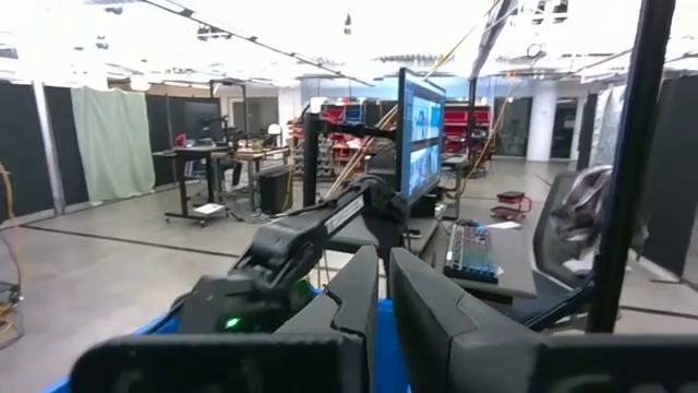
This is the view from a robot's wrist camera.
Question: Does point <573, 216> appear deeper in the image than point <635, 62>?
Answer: yes

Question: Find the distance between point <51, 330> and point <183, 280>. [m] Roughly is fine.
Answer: 0.9 metres

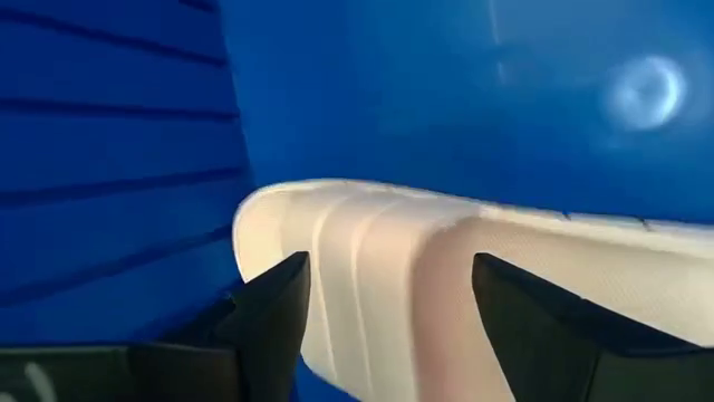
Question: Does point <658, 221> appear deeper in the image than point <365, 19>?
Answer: no

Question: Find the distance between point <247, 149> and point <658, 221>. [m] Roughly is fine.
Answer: 0.2 metres

